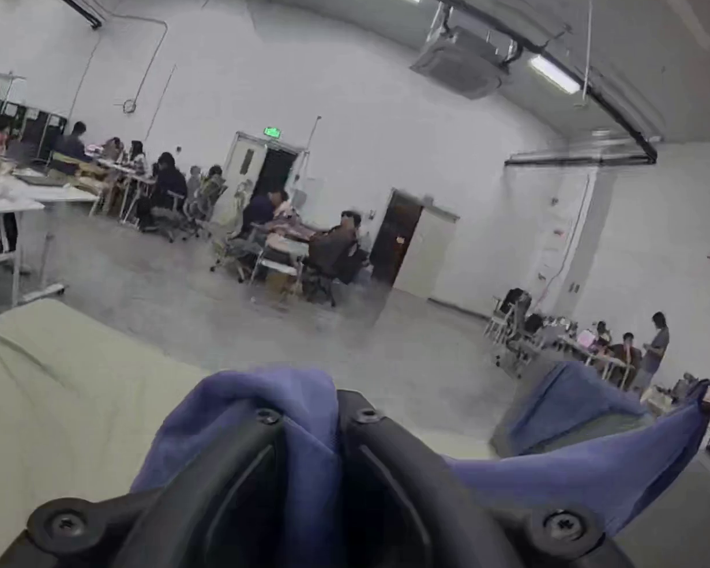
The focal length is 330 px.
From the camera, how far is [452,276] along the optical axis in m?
7.624

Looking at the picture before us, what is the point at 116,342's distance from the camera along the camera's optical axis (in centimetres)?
94.7

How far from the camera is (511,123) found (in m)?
6.942

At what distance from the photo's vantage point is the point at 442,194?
7.117 m

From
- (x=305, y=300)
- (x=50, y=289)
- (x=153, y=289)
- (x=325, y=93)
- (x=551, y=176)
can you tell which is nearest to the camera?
(x=50, y=289)

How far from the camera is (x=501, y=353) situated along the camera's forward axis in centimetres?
529.7

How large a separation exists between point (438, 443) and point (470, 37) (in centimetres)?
379.3

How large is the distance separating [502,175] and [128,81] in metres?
9.138

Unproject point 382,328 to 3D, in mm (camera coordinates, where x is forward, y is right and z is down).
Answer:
(4318, 361, 593)

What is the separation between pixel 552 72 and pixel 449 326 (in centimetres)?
524.4

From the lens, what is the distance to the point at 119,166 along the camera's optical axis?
372.9 centimetres

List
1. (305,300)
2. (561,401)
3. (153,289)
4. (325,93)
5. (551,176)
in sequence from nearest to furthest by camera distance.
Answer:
(561,401) → (153,289) → (305,300) → (325,93) → (551,176)

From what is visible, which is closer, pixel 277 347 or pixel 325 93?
pixel 277 347

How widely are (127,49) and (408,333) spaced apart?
28.013 ft

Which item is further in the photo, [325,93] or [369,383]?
[325,93]

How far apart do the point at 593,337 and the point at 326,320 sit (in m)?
4.165

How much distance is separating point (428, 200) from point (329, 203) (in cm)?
221.4

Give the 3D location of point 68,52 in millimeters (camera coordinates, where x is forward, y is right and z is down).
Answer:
(4576, -7035, -5720)

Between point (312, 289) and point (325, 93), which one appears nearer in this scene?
point (312, 289)

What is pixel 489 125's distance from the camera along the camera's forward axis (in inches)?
271.59

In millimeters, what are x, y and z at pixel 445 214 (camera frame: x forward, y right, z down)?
(7251, 2090, -1538)

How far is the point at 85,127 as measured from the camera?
337.2 cm

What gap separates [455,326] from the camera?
6202 millimetres
